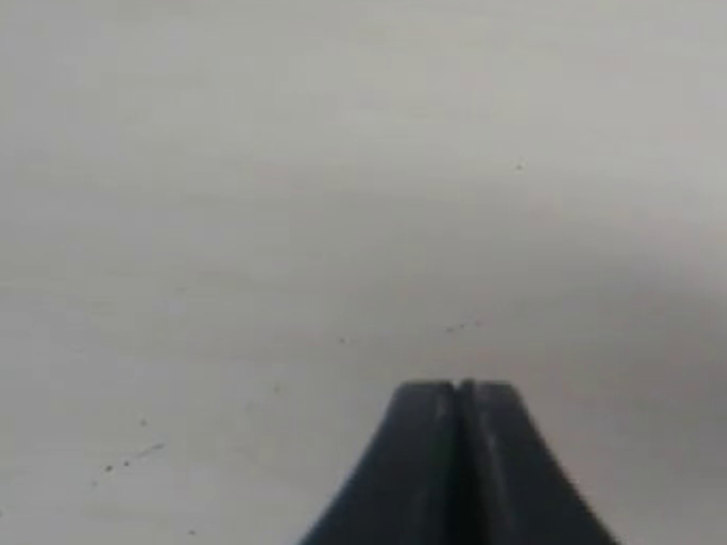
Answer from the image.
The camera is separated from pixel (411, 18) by 56.2 cm.
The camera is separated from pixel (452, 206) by 43.3 cm.
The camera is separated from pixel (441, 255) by 41.0 cm.
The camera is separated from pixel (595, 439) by 34.0 cm.
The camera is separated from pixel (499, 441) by 10.2 cm.
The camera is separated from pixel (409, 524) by 8.7 cm.
